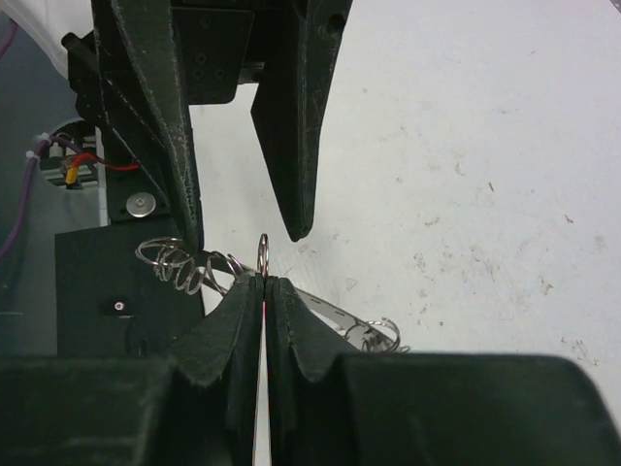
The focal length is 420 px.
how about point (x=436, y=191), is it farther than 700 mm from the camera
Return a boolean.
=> false
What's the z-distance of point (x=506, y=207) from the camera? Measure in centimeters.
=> Roughly 49.9 cm from the viewpoint.
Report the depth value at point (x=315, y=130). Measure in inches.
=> About 6.3 in from the camera.
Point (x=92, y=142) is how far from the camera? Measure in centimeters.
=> It's 44.3 cm away.
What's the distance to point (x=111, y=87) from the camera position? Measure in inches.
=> 6.4 in or so.
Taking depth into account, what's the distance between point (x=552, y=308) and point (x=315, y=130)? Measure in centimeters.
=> I'd say 39.7 cm.
